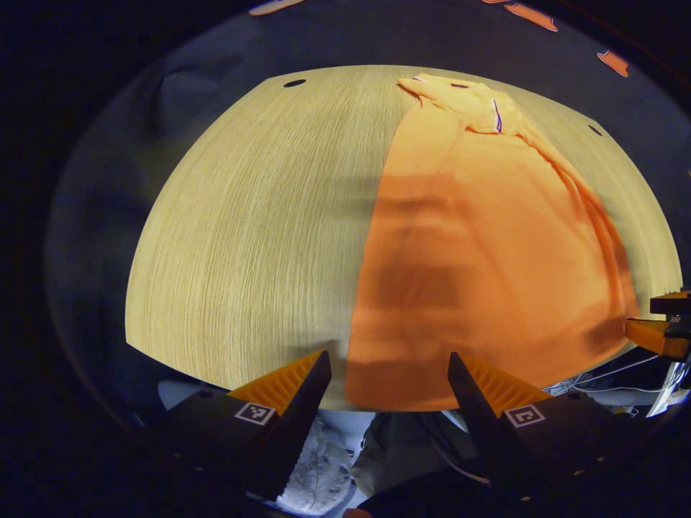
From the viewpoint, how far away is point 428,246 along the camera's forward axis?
197 millimetres

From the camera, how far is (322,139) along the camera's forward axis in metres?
0.27

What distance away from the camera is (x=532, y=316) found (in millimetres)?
155

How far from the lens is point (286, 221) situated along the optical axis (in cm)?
22.9

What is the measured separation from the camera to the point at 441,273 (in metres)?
0.19

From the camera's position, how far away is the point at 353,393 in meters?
0.16

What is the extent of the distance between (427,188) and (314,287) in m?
0.16

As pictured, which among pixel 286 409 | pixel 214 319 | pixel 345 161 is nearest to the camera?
pixel 286 409

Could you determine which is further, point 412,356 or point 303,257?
point 303,257

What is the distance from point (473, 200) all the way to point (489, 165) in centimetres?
7.2

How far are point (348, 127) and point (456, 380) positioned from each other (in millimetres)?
349

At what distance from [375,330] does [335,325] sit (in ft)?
0.11

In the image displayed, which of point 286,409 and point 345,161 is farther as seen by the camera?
point 345,161

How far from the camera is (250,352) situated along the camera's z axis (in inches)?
7.35

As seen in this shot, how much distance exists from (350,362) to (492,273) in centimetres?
15.6

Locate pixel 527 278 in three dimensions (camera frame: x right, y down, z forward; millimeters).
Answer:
(171, 21, 168)

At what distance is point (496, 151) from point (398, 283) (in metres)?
0.24

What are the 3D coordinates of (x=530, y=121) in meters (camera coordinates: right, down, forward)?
(0.321, -0.304, 0.249)

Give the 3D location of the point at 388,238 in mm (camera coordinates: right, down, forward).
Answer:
(39, -21, 206)

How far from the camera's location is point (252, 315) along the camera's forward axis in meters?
0.20

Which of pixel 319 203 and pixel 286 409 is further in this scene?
pixel 319 203

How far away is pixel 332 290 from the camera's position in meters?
0.20

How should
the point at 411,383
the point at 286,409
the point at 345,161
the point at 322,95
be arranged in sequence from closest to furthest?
the point at 286,409
the point at 411,383
the point at 345,161
the point at 322,95
